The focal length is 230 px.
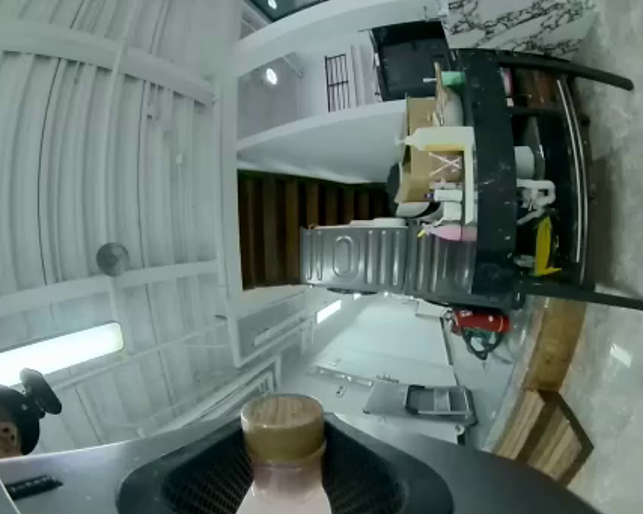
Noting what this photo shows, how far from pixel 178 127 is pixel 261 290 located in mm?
1843

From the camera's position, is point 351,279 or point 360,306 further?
point 360,306

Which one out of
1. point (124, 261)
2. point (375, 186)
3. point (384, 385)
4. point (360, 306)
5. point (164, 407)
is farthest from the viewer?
point (360, 306)

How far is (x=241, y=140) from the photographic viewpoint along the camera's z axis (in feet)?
6.966

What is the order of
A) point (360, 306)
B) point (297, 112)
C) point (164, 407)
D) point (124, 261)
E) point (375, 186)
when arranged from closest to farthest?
point (124, 261) → point (164, 407) → point (375, 186) → point (297, 112) → point (360, 306)

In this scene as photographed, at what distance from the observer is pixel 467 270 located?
0.935 metres

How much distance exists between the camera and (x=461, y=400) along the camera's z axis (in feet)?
6.260

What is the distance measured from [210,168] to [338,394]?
290.0 centimetres

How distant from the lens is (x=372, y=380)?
8.893 ft

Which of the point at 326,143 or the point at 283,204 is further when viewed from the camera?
the point at 283,204

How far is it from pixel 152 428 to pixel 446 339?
4692mm

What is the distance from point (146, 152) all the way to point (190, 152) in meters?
0.443

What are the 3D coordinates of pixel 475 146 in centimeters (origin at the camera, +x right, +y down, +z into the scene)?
(58.6, -43.7, 79.4)

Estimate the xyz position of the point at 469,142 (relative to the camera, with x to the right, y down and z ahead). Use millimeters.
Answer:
(576, -463, 815)

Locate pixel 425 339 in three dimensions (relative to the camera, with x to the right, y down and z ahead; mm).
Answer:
(1990, 1484, 3965)

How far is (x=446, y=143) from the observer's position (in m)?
0.847

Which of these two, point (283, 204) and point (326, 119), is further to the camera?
point (283, 204)

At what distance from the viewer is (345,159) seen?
2488 mm

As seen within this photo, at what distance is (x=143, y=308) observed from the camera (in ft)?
4.782

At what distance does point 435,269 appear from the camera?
1538mm

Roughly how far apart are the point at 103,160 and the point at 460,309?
275.4cm

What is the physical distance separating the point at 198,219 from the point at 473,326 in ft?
8.440

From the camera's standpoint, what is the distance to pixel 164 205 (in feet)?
5.565
